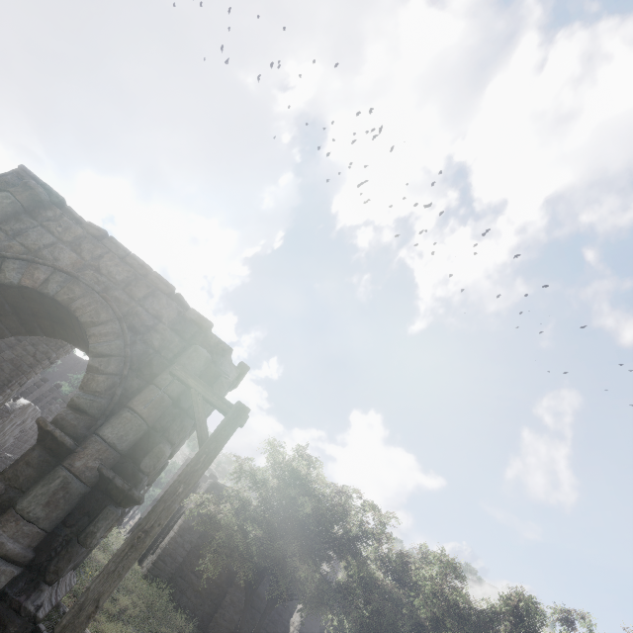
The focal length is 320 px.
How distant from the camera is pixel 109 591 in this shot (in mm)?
3725

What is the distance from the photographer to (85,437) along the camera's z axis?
583cm

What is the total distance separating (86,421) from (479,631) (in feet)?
50.4

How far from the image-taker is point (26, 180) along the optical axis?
7531mm

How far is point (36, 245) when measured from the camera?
7.21 meters

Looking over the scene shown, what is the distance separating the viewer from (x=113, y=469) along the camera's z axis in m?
5.87

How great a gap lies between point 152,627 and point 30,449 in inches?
405

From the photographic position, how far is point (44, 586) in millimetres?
4840

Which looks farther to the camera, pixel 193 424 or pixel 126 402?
pixel 193 424

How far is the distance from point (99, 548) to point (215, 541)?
923cm

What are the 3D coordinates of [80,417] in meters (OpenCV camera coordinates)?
(-4.48, 1.93, 6.01)

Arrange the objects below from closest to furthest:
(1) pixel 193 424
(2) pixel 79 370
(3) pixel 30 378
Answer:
(1) pixel 193 424
(3) pixel 30 378
(2) pixel 79 370

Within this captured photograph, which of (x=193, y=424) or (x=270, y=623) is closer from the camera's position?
(x=193, y=424)

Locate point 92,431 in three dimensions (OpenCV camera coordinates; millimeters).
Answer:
(-4186, 2153, 5914)

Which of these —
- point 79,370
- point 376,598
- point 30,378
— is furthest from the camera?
point 79,370

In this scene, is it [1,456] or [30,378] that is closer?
[1,456]

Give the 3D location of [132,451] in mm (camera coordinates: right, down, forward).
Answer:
(-3567, 2611, 6121)

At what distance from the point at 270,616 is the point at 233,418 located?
72.8ft

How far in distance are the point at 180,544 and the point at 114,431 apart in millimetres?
17447

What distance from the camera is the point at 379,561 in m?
19.1

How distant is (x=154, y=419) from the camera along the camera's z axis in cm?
639

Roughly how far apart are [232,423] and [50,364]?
1623 cm

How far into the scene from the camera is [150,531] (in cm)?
413
